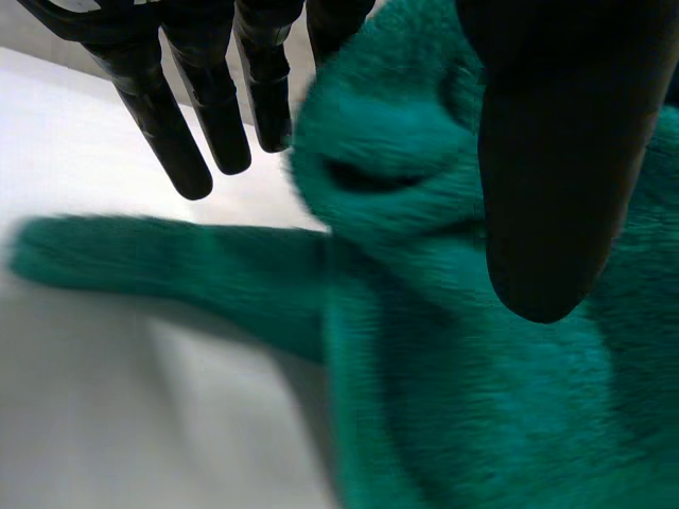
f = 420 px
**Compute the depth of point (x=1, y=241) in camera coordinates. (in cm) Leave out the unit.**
19.3

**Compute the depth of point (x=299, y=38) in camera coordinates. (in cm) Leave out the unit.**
69.6

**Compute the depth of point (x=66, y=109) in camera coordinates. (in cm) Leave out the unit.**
35.6

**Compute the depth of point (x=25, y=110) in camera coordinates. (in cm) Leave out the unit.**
31.0

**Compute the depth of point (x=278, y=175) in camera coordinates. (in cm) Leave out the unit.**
44.0

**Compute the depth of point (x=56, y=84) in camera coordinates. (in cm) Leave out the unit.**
43.2

